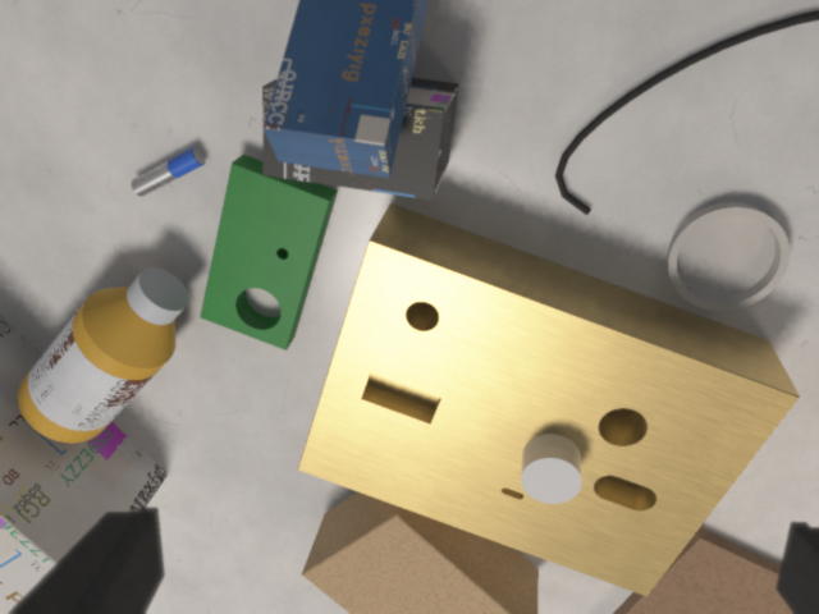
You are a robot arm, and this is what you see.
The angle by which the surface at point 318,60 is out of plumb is 45°.
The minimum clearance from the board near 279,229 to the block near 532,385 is 29 mm.
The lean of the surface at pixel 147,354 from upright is 34°.
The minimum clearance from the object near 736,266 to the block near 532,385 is 8 mm.
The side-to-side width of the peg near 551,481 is 30 mm.
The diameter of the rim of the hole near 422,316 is 17 mm.
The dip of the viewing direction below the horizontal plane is 60°.
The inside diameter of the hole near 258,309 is 27 mm.
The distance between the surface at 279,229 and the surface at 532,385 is 155 mm.
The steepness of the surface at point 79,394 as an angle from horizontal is 10°.
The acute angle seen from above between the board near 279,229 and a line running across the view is 71°.
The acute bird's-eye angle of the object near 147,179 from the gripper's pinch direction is 29°.
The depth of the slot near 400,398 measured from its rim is 14 mm.
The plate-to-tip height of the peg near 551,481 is 19 mm.
